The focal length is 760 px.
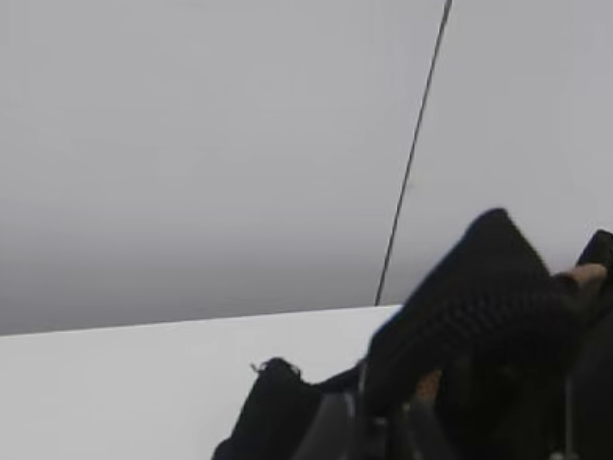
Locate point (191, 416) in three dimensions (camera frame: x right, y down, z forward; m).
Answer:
(-0.072, 0.117, 0.487)

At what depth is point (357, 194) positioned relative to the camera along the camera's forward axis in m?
0.695

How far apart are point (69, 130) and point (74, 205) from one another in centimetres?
5.9

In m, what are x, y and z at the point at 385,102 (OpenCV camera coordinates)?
(0.069, -0.111, 0.666)

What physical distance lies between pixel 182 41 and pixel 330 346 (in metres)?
0.254

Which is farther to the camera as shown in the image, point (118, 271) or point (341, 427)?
point (118, 271)

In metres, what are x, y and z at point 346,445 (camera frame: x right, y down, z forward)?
(0.005, 0.028, 0.098)

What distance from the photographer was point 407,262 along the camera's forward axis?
0.748 metres

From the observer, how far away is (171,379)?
1.710 ft

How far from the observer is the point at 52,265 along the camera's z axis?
61.3 centimetres

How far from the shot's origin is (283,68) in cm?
61.9

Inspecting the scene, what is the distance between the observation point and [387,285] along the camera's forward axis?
29.53 inches

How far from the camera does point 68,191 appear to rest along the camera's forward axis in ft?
1.950

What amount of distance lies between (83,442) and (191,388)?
8.4 cm

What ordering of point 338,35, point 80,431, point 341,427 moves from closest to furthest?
point 341,427, point 80,431, point 338,35

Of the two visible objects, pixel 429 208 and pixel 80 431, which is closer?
pixel 80 431

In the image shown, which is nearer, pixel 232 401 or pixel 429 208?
pixel 232 401

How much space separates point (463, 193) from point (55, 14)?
1.290 feet

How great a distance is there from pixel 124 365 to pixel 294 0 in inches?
11.81

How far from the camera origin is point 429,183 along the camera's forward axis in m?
0.720

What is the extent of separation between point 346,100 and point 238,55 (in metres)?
0.103

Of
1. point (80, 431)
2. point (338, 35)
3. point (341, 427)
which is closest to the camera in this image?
point (341, 427)

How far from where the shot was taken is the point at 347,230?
27.79 inches
